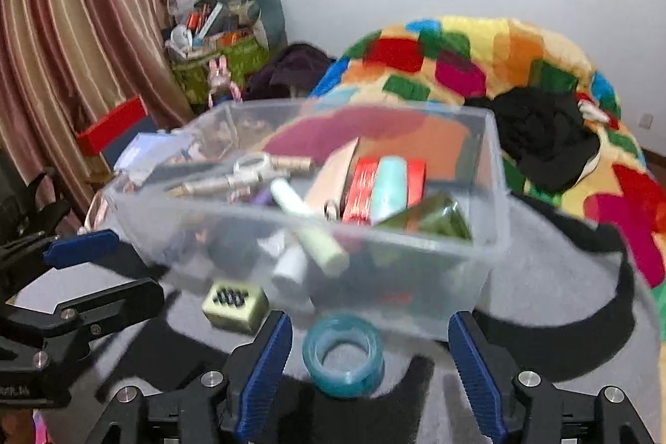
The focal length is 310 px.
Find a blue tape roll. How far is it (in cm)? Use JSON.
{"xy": [333, 330], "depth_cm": 15.2}
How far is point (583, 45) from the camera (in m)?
1.053
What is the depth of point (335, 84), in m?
0.700
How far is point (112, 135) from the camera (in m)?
0.765
